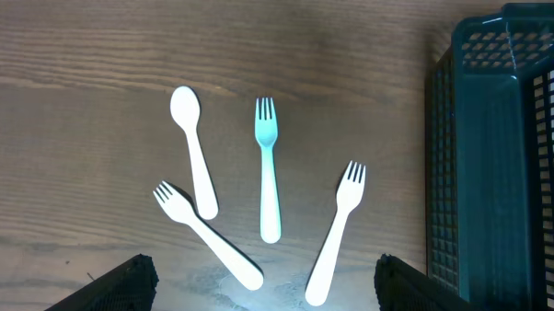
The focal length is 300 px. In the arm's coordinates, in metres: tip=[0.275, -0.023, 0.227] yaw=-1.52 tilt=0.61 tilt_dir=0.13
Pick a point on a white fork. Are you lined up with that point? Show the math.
White fork: at (350, 191)
Going straight down, the gripper lands at: (272, 228)
Gap right in the picture ~ 0.083 m
Gap up in the picture ~ 0.041 m
Picture right, in the arm's axes = (cos(yaw), sin(yaw)) = (cos(-1.52), sin(-1.52)) = (0.051, -0.999)
Picture up, in the arm's axes = (-sin(yaw), cos(yaw)) = (0.999, 0.051)
Move = gap right * picture right + gap up * picture up = 0.083 * (0.051, -0.999) + 0.041 * (0.999, 0.051) = (0.045, -0.081) m
Target = tip + move = (0.275, -0.023) + (0.045, -0.081) = (0.320, -0.104) m
Length of the move = sqrt(0.045**2 + (-0.081)**2) = 0.093 m
Lined up (within 0.02 m)? 0.093 >= 0.02, so no
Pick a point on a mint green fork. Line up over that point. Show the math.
Mint green fork: at (266, 124)
Going straight down, the gripper lands at: (272, 228)
Gap right in the picture ~ -0.008 m
Gap up in the picture ~ 0.117 m
Picture right, in the arm's axes = (cos(yaw), sin(yaw)) = (cos(-1.52), sin(-1.52)) = (0.051, -0.999)
Picture up, in the arm's axes = (-sin(yaw), cos(yaw)) = (0.999, 0.051)
Move = gap right * picture right + gap up * picture up = -0.008 * (0.051, -0.999) + 0.117 * (0.999, 0.051) = (0.116, 0.014) m
Target = tip + move = (0.275, -0.023) + (0.116, 0.014) = (0.391, -0.009) m
Length of the move = sqrt(0.116**2 + 0.014**2) = 0.117 m
Lined up already (within 0.02 m)? 0.117 >= 0.02, so no
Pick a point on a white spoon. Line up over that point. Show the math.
White spoon: at (184, 106)
Going straight down, the gripper lands at: (272, 228)
Gap right in the picture ~ -0.104 m
Gap up in the picture ~ 0.141 m
Picture right, in the arm's axes = (cos(yaw), sin(yaw)) = (cos(-1.52), sin(-1.52)) = (0.051, -0.999)
Picture up, in the arm's axes = (-sin(yaw), cos(yaw)) = (0.999, 0.051)
Move = gap right * picture right + gap up * picture up = -0.104 * (0.051, -0.999) + 0.141 * (0.999, 0.051) = (0.136, 0.111) m
Target = tip + move = (0.275, -0.023) + (0.136, 0.111) = (0.411, 0.088) m
Length of the move = sqrt(0.136**2 + 0.111**2) = 0.176 m
Lined up already (within 0.02 m)? 0.176 >= 0.02, so no
